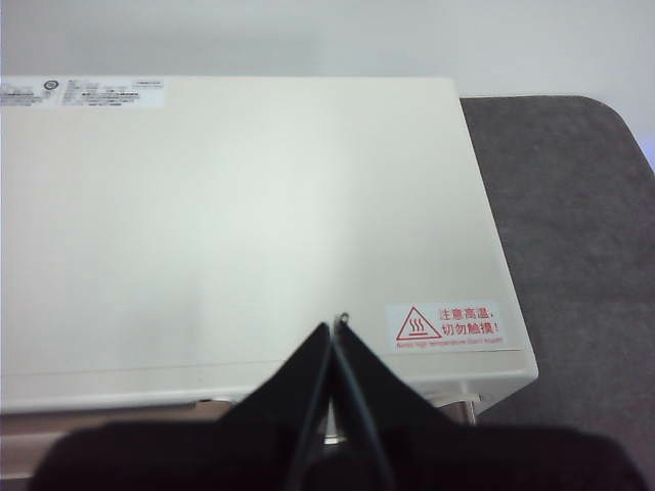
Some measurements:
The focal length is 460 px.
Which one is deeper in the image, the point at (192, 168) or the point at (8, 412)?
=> The point at (192, 168).
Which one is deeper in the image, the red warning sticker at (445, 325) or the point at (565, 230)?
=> The point at (565, 230).
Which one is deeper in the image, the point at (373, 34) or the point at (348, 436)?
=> The point at (373, 34).
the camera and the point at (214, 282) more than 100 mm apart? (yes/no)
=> Yes.
